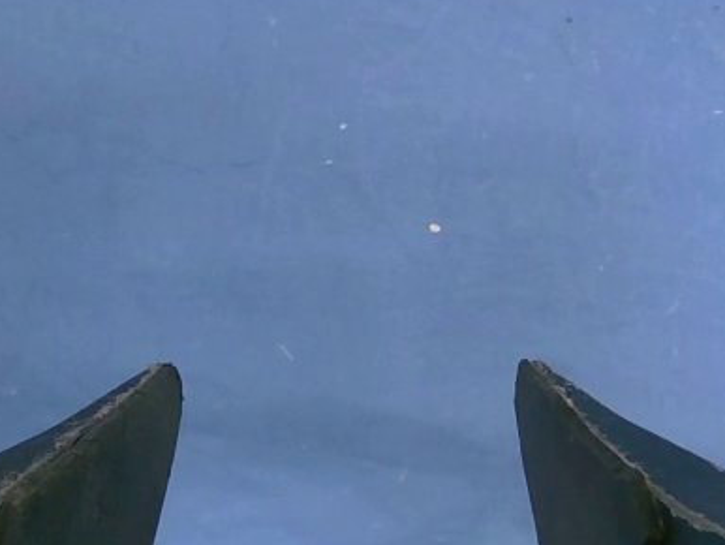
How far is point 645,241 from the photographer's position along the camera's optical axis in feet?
0.899

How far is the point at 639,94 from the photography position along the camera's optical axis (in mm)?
264

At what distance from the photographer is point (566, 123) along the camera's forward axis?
26.2 centimetres

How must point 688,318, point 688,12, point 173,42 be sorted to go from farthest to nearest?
point 688,318, point 688,12, point 173,42

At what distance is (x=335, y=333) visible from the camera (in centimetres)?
26.4

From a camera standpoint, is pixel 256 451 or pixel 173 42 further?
pixel 256 451

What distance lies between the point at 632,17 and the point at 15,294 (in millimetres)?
234

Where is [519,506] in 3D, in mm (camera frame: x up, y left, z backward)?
(-93, -63, -291)

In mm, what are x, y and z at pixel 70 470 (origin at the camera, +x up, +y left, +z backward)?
(-26, 38, -97)

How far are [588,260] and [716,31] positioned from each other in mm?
97

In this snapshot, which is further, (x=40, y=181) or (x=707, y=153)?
(x=707, y=153)

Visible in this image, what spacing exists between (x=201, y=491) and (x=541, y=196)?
16.5 cm

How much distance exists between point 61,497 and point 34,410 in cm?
17.6

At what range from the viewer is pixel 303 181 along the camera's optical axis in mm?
252

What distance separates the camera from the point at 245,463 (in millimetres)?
271

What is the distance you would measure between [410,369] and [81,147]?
137 mm

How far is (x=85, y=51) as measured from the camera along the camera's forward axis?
0.773 feet

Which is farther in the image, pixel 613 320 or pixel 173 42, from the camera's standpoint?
pixel 613 320

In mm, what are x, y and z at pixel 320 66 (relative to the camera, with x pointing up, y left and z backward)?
(70, 14, -246)

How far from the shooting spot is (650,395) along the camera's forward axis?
0.286 m

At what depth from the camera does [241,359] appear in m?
0.261

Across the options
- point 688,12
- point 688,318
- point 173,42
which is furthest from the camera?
point 688,318

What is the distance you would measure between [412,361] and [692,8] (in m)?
0.166
